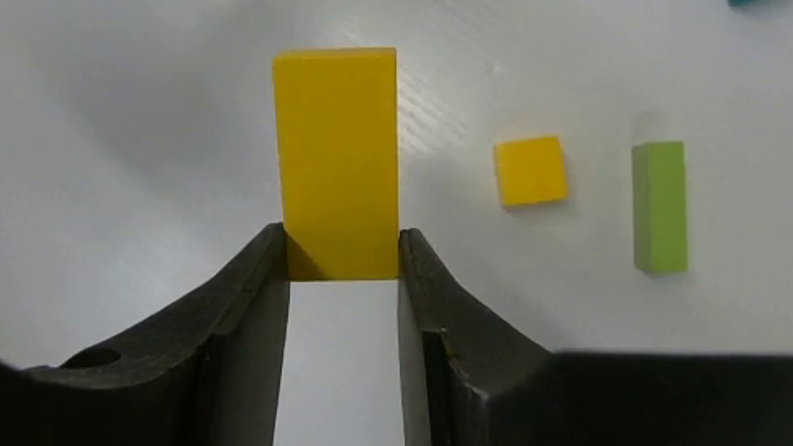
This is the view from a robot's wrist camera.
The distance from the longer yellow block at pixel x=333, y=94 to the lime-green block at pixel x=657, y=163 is 6.5 inches.
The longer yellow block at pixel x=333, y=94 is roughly 1.0 inches across.
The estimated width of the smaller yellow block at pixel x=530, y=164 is 1.0 inches.
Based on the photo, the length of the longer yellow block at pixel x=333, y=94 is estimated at 2.0 inches.
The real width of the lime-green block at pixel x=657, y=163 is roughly 0.7 inches.
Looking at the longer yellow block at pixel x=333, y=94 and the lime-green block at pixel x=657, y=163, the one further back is the lime-green block.
